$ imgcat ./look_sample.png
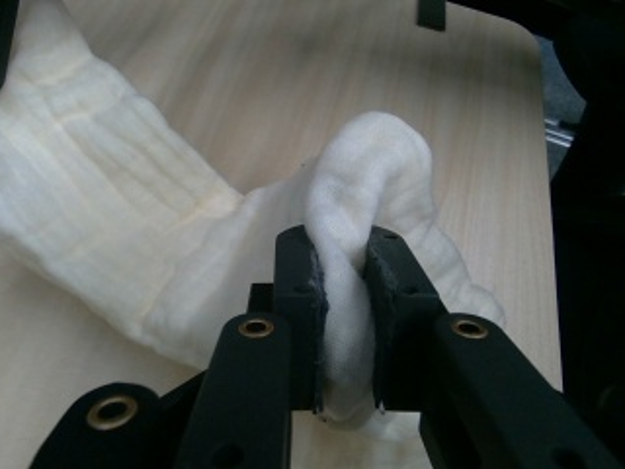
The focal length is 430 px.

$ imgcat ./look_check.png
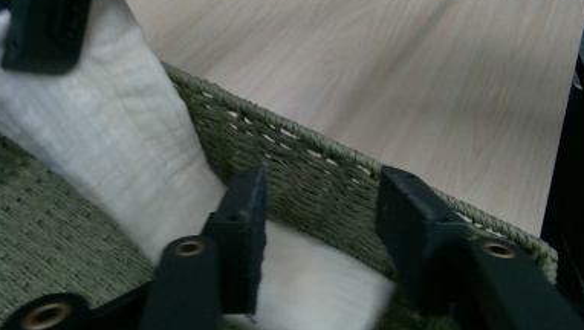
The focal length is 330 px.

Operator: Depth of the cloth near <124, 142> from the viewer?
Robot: about 16.5 cm
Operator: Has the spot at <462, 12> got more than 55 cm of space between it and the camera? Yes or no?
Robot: no
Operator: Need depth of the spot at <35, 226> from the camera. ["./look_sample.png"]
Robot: about 10.8 cm
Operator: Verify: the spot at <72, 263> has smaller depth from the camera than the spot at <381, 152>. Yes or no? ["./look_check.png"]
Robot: yes
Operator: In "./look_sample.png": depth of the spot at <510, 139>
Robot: about 26.4 cm
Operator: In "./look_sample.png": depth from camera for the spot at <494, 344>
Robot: about 6.8 cm
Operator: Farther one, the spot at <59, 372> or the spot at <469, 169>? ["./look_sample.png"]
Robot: the spot at <469, 169>
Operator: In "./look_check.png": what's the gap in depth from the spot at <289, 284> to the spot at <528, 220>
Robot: about 5.1 cm
